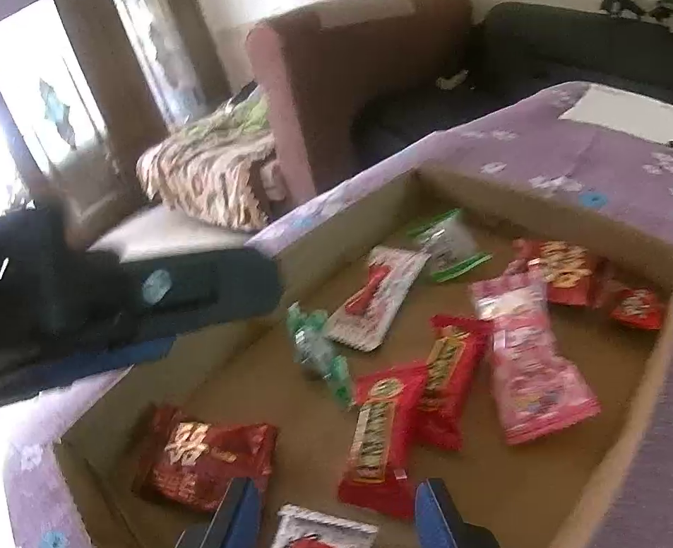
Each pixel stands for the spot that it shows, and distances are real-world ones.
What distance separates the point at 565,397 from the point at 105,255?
17.1 centimetres

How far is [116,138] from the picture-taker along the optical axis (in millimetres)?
2700

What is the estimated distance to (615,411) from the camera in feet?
0.532

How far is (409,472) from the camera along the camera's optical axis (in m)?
0.163

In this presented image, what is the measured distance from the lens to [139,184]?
2865 mm

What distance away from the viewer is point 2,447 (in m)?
0.226

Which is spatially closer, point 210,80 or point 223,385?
point 223,385

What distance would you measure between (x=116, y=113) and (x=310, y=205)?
2949 mm

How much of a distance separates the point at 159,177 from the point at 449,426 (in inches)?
96.35

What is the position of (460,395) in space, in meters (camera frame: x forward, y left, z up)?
(0.173, -0.053, -0.050)

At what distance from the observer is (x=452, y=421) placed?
0.164 meters

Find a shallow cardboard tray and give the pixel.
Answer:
(668,327)

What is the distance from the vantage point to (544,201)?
0.250 m

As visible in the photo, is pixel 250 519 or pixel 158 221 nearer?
pixel 250 519

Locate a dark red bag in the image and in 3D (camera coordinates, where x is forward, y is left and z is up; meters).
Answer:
(202, 455), at (0.172, 0.060, -0.077)

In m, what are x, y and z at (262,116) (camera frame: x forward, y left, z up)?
(2.037, 0.355, 0.793)

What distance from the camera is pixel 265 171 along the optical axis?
1.601 meters

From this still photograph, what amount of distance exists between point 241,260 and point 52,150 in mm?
3123

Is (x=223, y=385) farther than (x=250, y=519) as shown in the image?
Yes

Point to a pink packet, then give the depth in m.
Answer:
[529,362], 0.178 m
